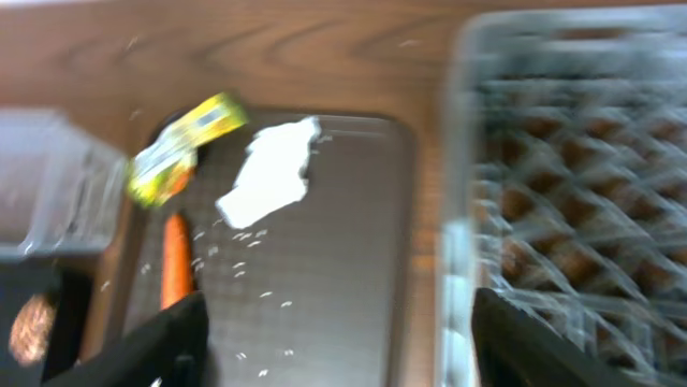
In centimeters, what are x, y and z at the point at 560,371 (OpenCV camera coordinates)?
(4.2, 3.4, 6.5)

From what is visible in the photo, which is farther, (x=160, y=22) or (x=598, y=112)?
(x=160, y=22)

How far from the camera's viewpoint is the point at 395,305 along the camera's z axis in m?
0.33

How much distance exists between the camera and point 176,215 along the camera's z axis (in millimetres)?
369

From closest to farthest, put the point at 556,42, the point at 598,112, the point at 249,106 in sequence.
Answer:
the point at 556,42
the point at 598,112
the point at 249,106

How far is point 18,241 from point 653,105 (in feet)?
2.25

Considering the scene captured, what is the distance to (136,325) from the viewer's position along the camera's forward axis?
0.36 meters

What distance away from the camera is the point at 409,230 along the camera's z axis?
1.116 feet

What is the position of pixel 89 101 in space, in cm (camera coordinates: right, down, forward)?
(-31.7, -11.4, 43.7)

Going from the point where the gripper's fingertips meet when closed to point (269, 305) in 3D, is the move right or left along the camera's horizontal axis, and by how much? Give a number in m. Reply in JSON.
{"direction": "left", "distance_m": 0.069}

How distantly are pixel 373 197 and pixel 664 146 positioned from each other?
10.53 inches

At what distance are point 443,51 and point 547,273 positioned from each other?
248mm

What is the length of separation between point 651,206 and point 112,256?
536 mm

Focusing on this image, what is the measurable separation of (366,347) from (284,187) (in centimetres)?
17.1

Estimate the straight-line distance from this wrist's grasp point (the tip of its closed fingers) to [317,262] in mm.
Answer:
256

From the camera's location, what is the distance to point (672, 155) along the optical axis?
0.31 metres

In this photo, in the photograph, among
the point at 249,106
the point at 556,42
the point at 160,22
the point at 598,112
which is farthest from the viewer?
the point at 160,22

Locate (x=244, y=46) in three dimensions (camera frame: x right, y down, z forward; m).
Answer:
(-0.116, -0.175, 0.421)

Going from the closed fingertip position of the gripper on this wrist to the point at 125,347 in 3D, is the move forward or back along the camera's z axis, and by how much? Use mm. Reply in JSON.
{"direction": "back", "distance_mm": 25}

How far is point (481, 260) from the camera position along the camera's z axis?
1.030 feet

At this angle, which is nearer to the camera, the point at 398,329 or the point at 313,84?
the point at 398,329

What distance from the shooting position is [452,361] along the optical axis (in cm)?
26.1

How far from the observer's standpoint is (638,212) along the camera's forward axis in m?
0.31

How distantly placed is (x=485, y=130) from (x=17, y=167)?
21.62 inches

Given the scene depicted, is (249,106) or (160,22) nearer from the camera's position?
(249,106)

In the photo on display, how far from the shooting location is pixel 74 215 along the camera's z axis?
0.33m

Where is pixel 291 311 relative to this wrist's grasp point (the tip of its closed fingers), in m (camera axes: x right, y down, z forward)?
(-0.047, 0.082, 0.246)
